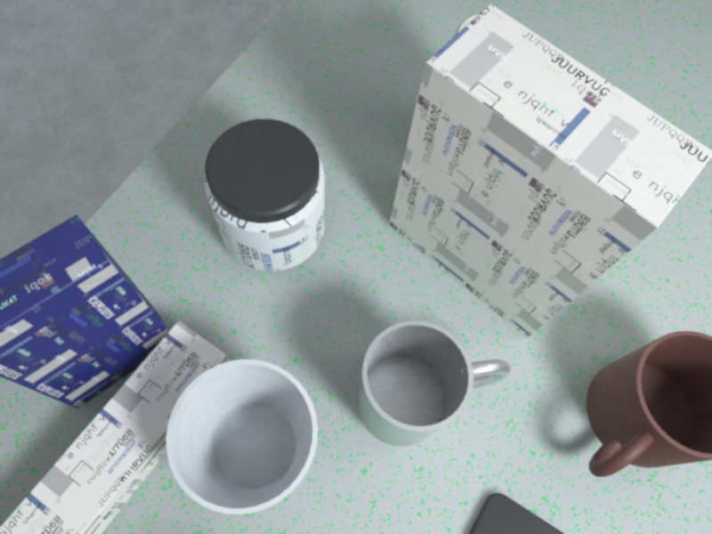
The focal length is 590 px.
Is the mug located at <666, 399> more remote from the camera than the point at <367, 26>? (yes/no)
No
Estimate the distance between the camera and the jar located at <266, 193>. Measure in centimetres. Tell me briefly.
Looks like 40.6 centimeters.
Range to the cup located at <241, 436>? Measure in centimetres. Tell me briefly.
Maybe 43.4 centimeters.
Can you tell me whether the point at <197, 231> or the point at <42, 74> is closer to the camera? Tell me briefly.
That would be the point at <197, 231>.
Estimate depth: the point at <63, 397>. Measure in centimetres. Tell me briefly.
Maybe 40.8 centimeters.
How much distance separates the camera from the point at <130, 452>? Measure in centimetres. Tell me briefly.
It's roughly 39.4 centimeters from the lens.
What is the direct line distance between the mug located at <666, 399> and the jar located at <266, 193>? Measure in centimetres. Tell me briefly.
Straight line: 34.5 centimeters.
